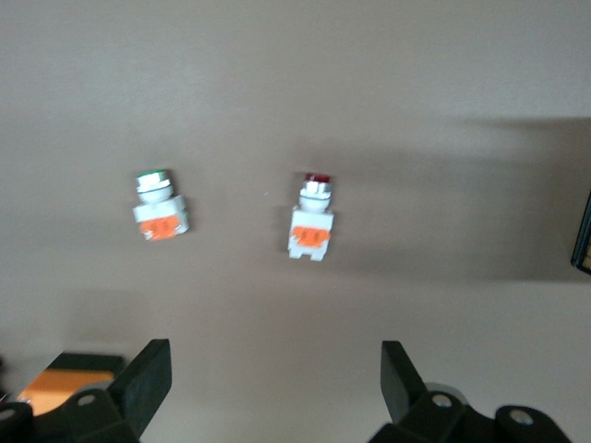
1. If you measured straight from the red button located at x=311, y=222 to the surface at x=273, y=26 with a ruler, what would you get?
7 in
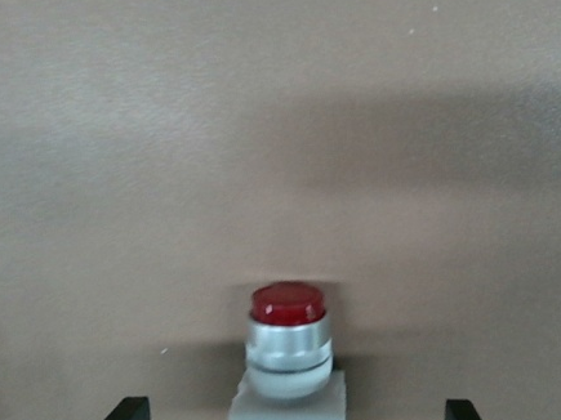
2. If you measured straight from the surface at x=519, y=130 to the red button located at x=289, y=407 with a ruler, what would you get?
5 in
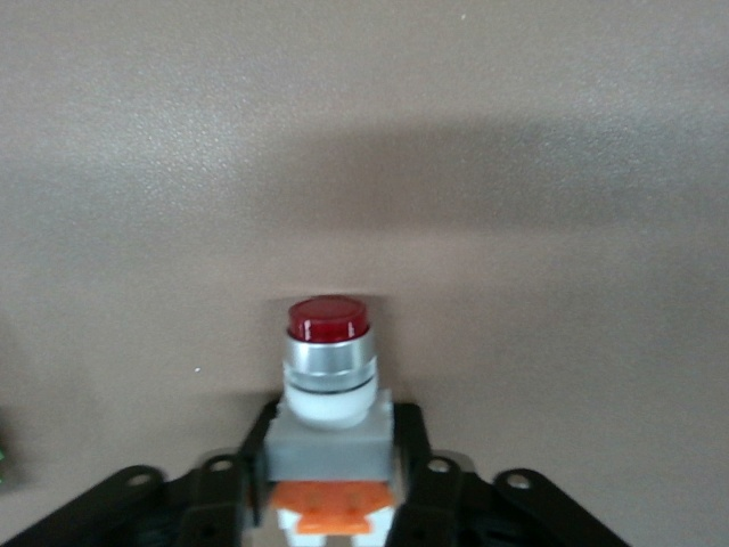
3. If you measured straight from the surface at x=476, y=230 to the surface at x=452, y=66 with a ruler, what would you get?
2 in
